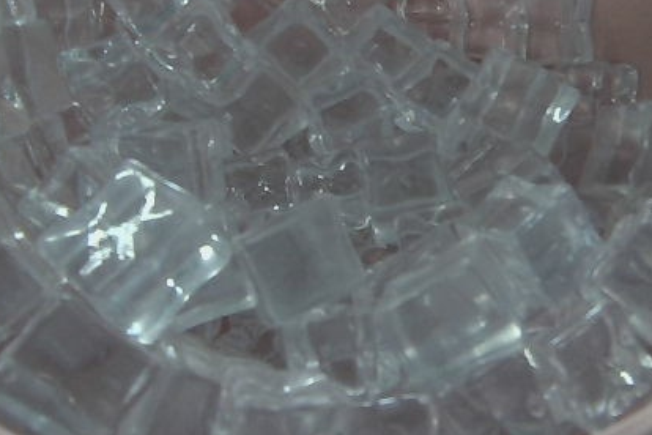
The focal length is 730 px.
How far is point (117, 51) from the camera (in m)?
0.18
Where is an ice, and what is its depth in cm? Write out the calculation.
Pixel: (63, 383)
Edge pixels: (11, 342), (120, 415)
Size in pixels = sqrt((120 - 11)^2 + (415 - 342)^2) = 131 px
Real size ≈ 2.1 cm
Distance = focal length * real size / size in pixels = 730 * 2.1 / 131 = 11.7 cm
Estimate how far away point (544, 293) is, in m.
0.14
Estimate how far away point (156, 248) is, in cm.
13.4
